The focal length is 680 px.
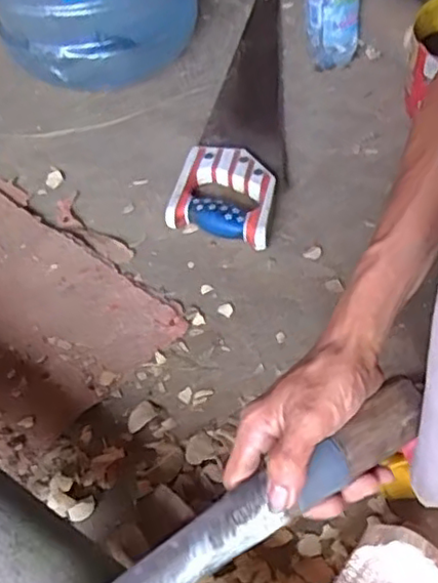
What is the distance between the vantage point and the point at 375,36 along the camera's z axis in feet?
2.743

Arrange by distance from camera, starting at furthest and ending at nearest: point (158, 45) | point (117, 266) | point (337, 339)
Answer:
point (158, 45) > point (117, 266) > point (337, 339)

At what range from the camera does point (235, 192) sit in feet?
2.450

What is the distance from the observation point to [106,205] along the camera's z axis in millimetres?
763

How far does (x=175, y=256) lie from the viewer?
71.3 centimetres

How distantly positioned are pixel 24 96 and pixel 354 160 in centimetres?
42.6

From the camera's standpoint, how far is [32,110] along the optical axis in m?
0.867

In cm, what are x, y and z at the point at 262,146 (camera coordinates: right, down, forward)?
(5.0, -16.5, 78.7)

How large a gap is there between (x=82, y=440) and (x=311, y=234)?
1.028 ft

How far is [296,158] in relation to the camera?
77.6 centimetres

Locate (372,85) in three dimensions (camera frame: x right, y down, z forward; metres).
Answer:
(0.188, -0.249, 0.839)

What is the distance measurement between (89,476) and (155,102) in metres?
0.500

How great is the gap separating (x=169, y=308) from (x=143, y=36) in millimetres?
365

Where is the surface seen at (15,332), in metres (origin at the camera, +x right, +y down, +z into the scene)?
(-0.195, 0.041, 0.655)

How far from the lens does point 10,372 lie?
2.060 feet

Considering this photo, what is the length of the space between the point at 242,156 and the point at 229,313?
20.2cm

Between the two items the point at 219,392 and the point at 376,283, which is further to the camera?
the point at 219,392

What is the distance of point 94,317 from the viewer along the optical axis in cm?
66.3

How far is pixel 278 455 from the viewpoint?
1.221 feet

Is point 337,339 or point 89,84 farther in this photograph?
point 89,84

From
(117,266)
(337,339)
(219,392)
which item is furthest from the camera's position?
(117,266)

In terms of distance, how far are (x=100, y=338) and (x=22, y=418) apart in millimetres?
103
